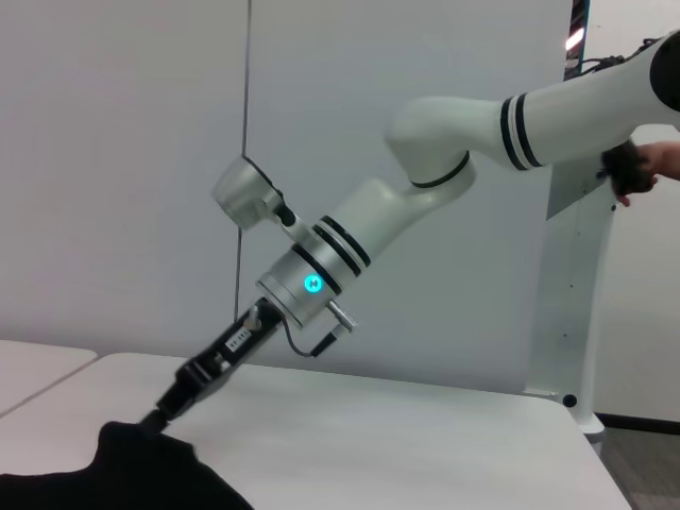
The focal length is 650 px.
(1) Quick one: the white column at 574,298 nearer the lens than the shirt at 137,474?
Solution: No
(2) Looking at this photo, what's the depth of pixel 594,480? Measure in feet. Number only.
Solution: 1.9
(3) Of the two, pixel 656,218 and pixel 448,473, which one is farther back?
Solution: pixel 656,218
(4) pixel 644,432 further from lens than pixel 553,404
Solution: Yes
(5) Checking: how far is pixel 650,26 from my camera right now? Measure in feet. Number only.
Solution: 7.2
